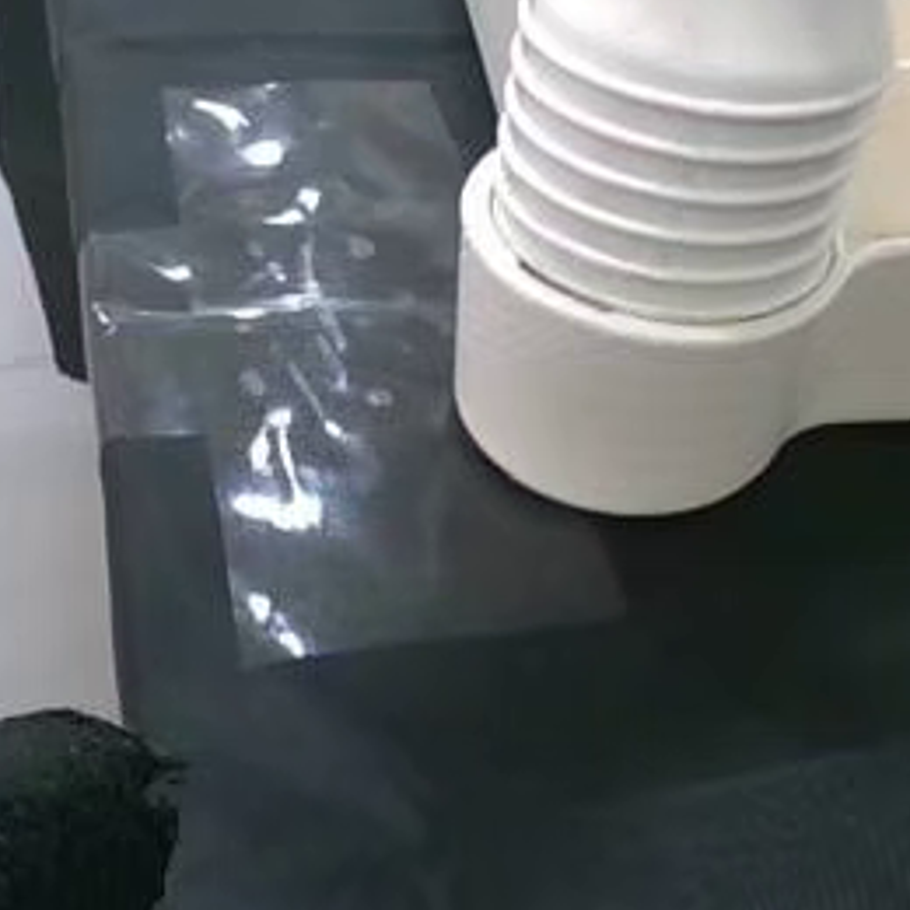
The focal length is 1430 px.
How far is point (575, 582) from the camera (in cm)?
23.0
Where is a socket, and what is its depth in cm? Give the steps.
Pixel: (621, 414)
Edges: (461, 311), (796, 423)
Size in pixels = sqrt((796 - 461)^2 + (423 - 311)^2) = 353 px
True size ≈ 5.9 cm
Distance from the camera = focal length * true size / size in pixels = 1430 * 5.9 / 353 = 23.9 cm
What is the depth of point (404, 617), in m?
0.224
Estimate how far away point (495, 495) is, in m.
0.241
